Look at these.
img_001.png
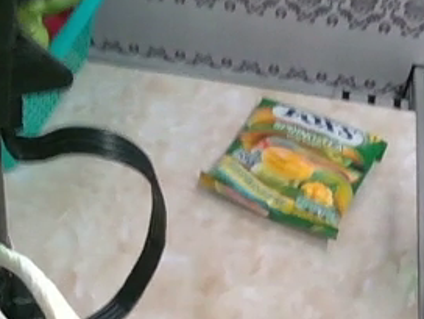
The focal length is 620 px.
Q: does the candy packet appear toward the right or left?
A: right
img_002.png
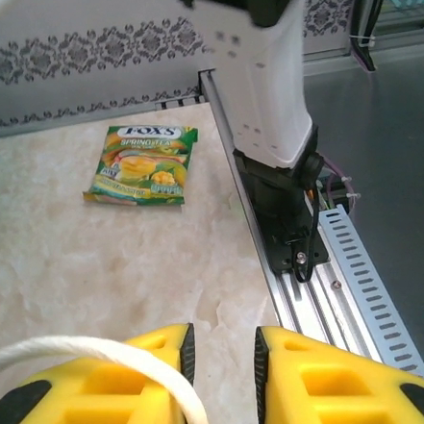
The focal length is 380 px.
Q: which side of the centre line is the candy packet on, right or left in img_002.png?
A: left
